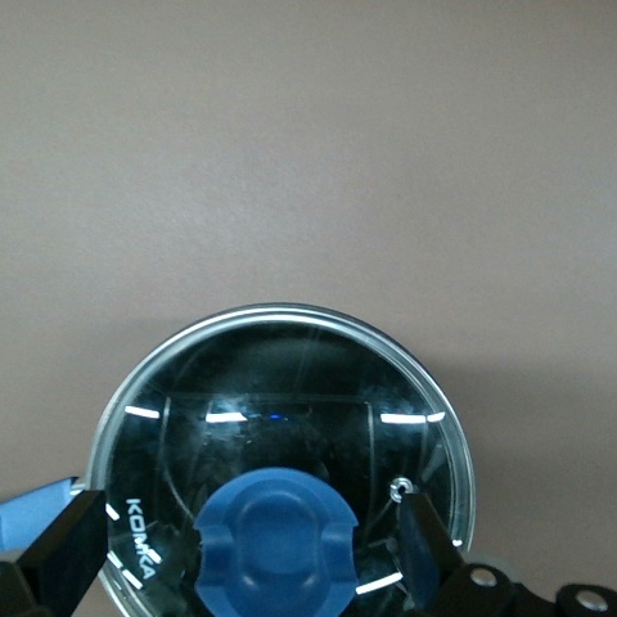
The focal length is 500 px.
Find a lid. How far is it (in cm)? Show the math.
Position in the image: (289, 386)
Edges: (89, 462), (469, 458)
Apparent size = √((469 - 89)² + (462 - 458)²) = 380 px
Real size ≈ 16.9 cm
Distance from the camera = focal length × real size / apparent size = 500 × 16.9 / 380 = 22.2 cm
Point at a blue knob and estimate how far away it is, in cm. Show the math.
Position in the image: (275, 527)
Edges: (202, 542), (351, 542)
Apparent size = 351 - 202 = 149 px
Real size ≈ 5.2 cm
Distance from the camera = focal length × real size / apparent size = 500 × 5.2 / 149 = 17.4 cm
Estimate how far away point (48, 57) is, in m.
0.298
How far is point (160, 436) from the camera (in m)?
0.220
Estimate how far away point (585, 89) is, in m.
0.296
